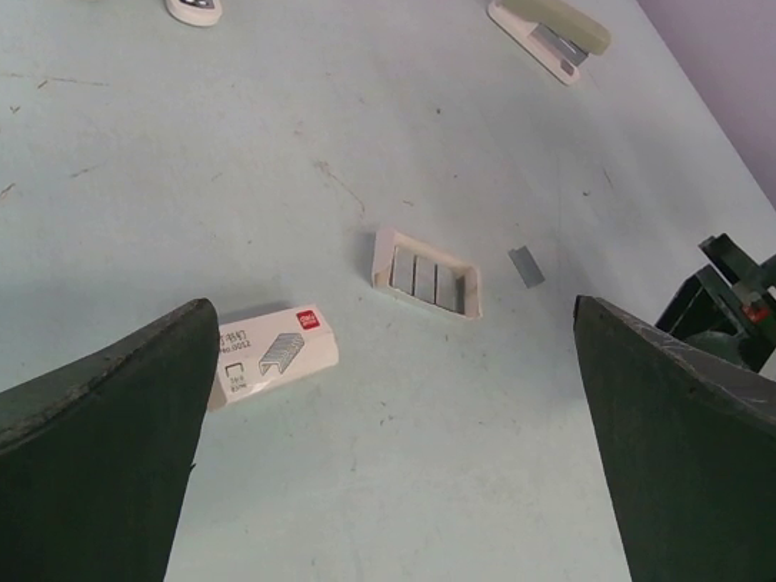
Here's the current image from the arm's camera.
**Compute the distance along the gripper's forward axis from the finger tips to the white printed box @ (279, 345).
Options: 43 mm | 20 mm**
43 mm

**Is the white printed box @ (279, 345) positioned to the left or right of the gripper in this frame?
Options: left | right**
left

